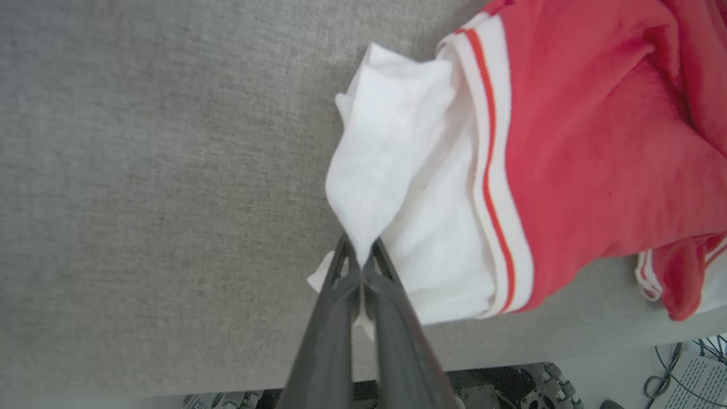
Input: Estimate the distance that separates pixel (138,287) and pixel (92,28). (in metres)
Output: Roughly 0.08 m in a straight line.
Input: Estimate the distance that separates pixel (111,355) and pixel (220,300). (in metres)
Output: Roughly 0.04 m in a straight line.
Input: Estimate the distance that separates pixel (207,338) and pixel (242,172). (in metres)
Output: Roughly 0.07 m in a straight line.
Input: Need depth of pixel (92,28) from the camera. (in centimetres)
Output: Pixel (92,28) sits about 8 cm away.
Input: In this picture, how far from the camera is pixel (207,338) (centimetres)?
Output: Around 10 cm.
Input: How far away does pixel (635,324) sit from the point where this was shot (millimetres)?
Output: About 214 mm from the camera.
